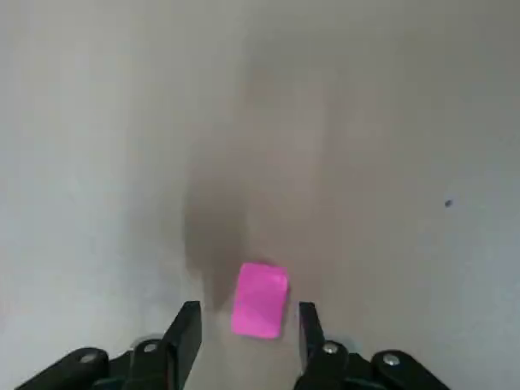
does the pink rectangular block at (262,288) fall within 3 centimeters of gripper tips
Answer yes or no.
Yes.
